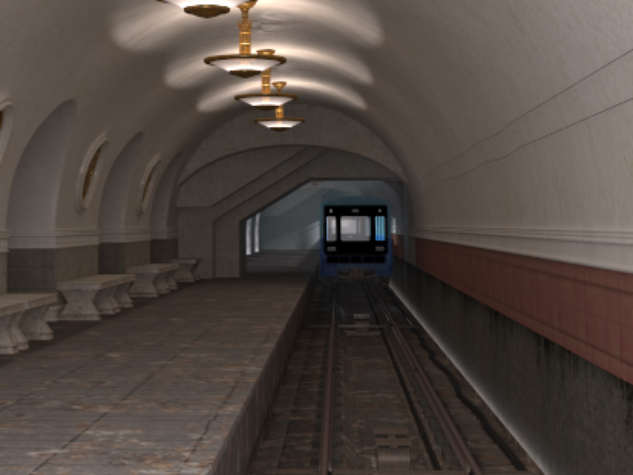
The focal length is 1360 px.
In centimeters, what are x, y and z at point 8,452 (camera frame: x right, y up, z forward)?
(-174, -121, 771)

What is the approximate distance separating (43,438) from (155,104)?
1423 centimetres

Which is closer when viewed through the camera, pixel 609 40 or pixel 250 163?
pixel 609 40

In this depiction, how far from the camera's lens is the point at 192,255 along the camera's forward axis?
106 feet

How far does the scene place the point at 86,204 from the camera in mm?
20081

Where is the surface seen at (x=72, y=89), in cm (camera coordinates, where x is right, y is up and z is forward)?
(-299, 181, 1645)

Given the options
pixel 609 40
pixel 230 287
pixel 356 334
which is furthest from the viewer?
pixel 356 334

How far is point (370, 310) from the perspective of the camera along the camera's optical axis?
38.7 m

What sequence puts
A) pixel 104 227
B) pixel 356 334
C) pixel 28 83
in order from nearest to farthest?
pixel 28 83 → pixel 104 227 → pixel 356 334

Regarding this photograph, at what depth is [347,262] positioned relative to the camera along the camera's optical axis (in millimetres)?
40952

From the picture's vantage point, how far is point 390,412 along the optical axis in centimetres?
1777

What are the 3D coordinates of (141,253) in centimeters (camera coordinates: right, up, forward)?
(-340, -31, 2641)

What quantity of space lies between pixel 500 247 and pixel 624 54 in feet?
25.2

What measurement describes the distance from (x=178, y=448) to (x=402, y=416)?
9.84 meters

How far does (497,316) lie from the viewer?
16.4 m

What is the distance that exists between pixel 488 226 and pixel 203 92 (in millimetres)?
9385

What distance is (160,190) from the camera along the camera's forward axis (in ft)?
98.9

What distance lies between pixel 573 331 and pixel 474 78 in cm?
360

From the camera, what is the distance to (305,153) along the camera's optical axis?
32.4 metres

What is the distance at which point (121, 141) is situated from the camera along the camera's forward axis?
850 inches

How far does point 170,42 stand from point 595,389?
9624 millimetres

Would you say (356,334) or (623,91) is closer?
(623,91)

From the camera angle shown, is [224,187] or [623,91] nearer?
[623,91]
